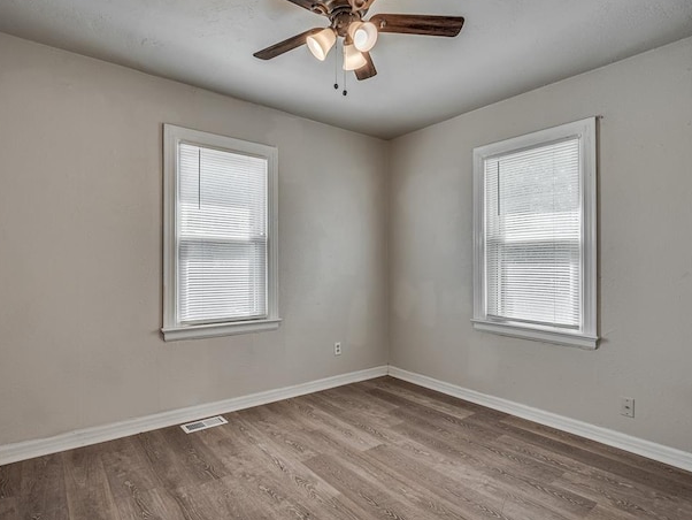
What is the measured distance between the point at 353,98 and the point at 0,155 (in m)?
2.44

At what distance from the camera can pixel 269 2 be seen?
7.14 ft

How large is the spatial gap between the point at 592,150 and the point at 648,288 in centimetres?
99

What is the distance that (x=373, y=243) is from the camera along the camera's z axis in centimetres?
445

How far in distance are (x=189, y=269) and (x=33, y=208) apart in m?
1.03

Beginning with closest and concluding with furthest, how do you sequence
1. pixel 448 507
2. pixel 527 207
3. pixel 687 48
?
pixel 448 507 < pixel 687 48 < pixel 527 207

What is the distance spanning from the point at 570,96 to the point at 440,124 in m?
1.22

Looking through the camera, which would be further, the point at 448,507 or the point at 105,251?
the point at 105,251

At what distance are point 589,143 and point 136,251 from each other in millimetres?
3283

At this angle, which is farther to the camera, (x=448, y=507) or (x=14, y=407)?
(x=14, y=407)

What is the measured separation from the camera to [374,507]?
2084mm

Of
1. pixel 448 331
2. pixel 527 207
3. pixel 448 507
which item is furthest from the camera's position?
pixel 448 331

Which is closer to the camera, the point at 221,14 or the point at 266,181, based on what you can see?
the point at 221,14

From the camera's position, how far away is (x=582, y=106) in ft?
9.61

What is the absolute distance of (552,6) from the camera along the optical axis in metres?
2.18

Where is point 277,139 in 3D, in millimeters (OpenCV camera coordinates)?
(-610, -1075, 3703)

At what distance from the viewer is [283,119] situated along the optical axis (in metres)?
3.75

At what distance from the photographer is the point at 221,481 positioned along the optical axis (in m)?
2.33

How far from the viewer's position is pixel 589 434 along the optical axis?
9.40 ft

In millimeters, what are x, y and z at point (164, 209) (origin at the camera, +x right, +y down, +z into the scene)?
(-1335, -369, 3067)

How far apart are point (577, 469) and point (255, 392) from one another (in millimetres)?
2418

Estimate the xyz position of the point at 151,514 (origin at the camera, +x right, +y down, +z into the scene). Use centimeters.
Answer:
(-95, 124, 203)

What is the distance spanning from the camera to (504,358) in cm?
342
